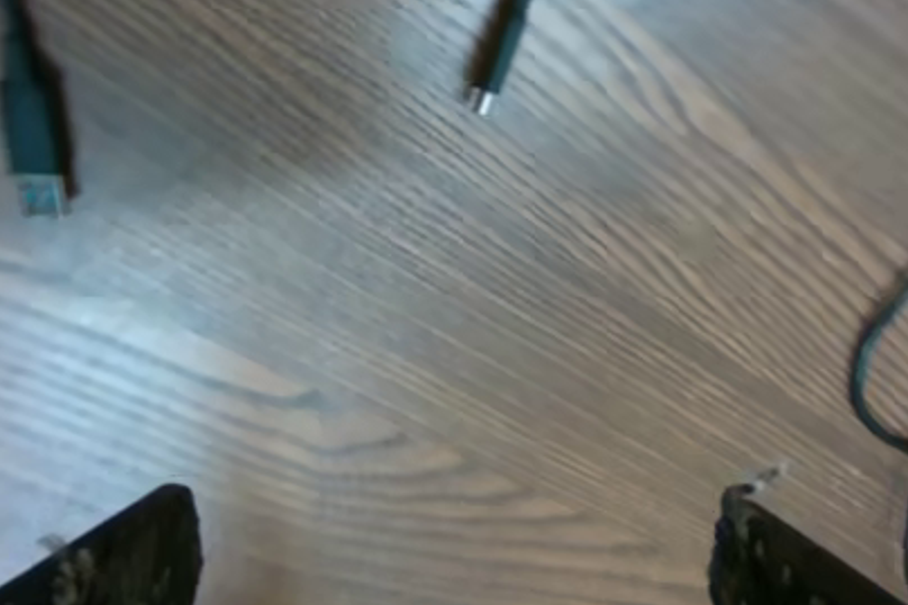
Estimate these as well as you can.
1. How far in the gripper's pointing direction does the dark plug near (32, 124) lie beyond the fingertips?
(A) 12 centimeters
(B) 23 centimeters
(C) 3 centimeters
(D) 6 centimeters
(A)
2. Work out how much the end effector should move sideways and vertically to point at the dark plug near (32, 124).
(A) left: 12 centimeters, down: 2 centimeters
(B) left: 12 centimeters, up: 2 centimeters
(C) right: 12 centimeters, up: 2 centimeters
(D) right: 12 centimeters, down: 2 centimeters
(B)
3. How far in the gripper's pointing direction does the silver-tipped plug near (500, 59) lie beyond the fingertips?
(A) 15 centimeters
(B) 29 centimeters
(C) 8 centimeters
(A)
4. on the wrist cam picture how far up or down is the silver-tipped plug near (500, 59) from where the fingers aim
(A) up: 3 centimeters
(B) down: 3 centimeters
(A)
5. Lateral offset, tool tip to the silver-tipped plug near (500, 59)?
right: 1 centimeter
